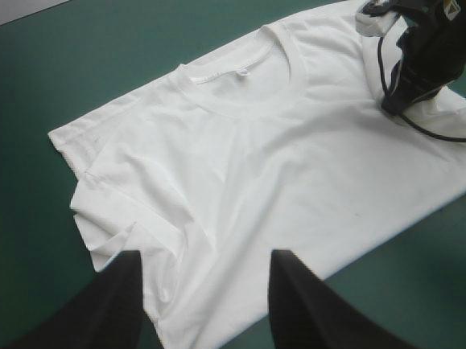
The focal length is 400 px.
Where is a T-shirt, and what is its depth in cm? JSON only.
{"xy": [262, 148], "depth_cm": 48.8}
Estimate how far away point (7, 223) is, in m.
0.445
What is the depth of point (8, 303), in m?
0.407
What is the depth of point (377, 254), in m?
0.434
